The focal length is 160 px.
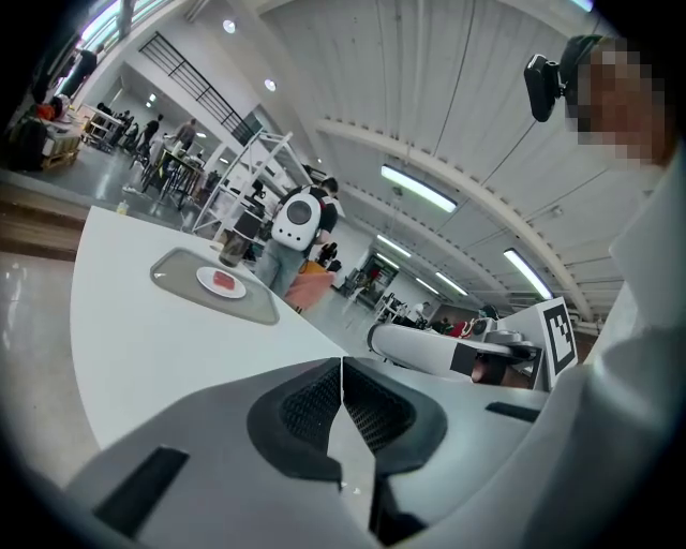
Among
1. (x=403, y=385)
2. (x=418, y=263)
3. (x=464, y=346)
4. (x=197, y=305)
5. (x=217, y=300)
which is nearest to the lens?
(x=403, y=385)

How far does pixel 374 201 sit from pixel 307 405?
4050mm

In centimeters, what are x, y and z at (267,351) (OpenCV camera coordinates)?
(-16.2, 17.2, 32.6)

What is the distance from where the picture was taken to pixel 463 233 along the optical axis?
2.582 metres

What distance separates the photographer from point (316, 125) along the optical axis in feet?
6.837

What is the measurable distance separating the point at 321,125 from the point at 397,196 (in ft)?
5.634

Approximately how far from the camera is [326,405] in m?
0.079

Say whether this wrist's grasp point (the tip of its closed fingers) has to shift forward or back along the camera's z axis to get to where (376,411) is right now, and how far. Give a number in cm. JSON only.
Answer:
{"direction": "back", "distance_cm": 4.2}

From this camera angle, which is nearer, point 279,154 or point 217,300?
point 217,300

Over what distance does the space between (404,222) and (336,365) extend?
3869 mm

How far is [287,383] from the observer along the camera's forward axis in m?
0.066

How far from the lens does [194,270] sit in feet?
1.213

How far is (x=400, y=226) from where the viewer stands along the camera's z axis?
3884 mm

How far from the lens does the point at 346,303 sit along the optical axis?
15.127 feet

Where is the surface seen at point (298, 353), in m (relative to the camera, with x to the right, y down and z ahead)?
(-0.108, 0.206, 0.393)

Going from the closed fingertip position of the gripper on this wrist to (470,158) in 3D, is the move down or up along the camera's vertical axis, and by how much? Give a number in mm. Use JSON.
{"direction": "up", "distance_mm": 1365}

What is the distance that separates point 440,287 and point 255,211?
5.017 m

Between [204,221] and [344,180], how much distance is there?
3.176 meters

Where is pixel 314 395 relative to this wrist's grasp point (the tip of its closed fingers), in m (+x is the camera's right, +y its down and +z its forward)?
(-0.021, 0.008, -0.039)

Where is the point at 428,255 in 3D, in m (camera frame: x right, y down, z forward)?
(2.510, -0.533, 4.286)

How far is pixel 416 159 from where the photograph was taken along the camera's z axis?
167.9cm

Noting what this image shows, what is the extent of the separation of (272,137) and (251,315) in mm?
2293

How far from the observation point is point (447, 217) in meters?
2.538

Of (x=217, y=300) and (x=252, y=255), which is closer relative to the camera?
(x=217, y=300)

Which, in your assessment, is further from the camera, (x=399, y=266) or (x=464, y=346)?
(x=399, y=266)

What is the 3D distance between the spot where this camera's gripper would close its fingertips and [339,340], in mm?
2641

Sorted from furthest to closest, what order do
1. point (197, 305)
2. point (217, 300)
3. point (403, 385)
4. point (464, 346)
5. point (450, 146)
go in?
point (450, 146) → point (217, 300) → point (197, 305) → point (464, 346) → point (403, 385)
